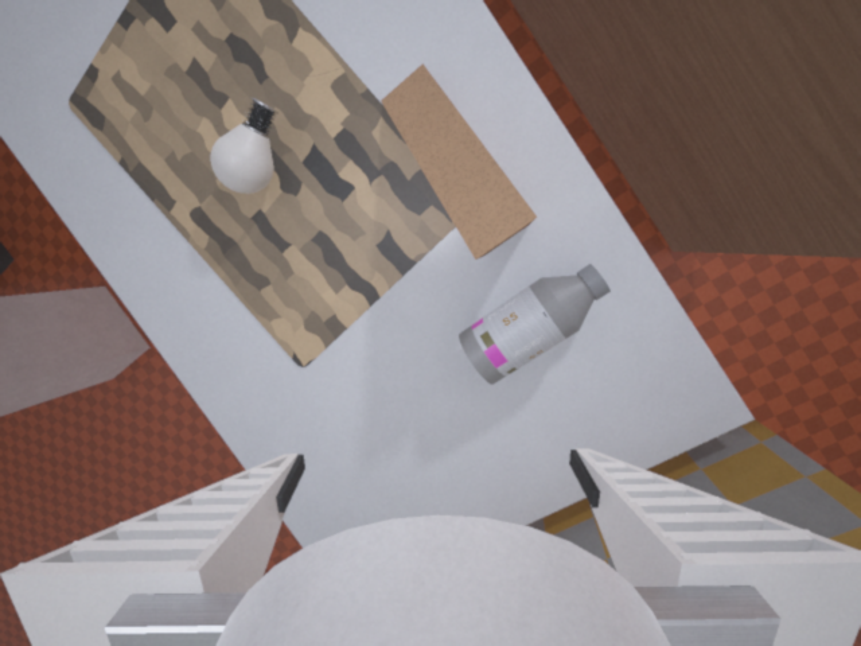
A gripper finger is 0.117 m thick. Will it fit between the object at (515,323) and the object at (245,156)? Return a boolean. True
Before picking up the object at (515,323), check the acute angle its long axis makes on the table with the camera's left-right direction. About 37°
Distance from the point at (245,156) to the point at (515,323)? About 0.287 m
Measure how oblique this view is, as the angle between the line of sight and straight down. About 16°
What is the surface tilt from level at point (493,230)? About 31°
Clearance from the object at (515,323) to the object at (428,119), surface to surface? About 0.045 m
